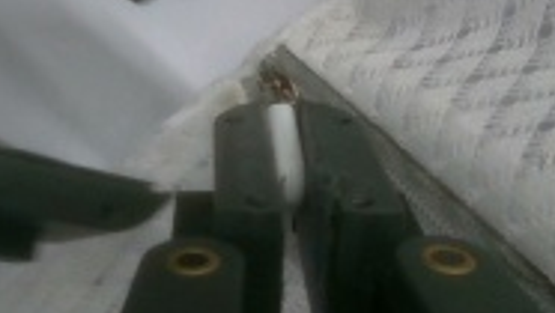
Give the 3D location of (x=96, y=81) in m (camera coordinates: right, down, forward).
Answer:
(-0.044, -0.018, 0.153)

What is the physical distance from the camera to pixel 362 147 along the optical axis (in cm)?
8.8

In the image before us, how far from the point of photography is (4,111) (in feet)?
0.498

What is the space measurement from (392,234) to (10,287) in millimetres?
100

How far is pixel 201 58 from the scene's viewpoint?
0.154 meters

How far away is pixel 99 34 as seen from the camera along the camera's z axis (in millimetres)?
157

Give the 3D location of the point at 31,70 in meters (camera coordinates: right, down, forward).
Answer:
(-0.061, -0.021, 0.155)

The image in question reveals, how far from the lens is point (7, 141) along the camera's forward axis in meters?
0.150

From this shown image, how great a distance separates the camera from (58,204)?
9.3cm

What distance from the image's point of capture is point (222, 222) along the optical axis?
0.074 m

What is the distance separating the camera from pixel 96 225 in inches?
3.88

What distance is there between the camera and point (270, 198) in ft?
0.253

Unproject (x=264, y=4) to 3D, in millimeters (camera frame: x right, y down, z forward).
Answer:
(-3, -37, 157)
